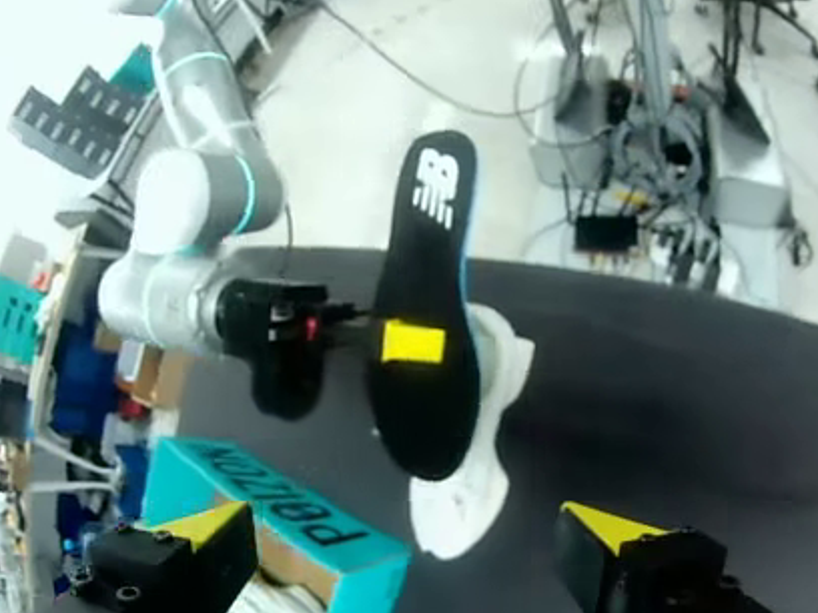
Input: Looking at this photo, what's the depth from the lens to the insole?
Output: 29.3 cm.
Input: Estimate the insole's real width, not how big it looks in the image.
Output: 6.6 cm.
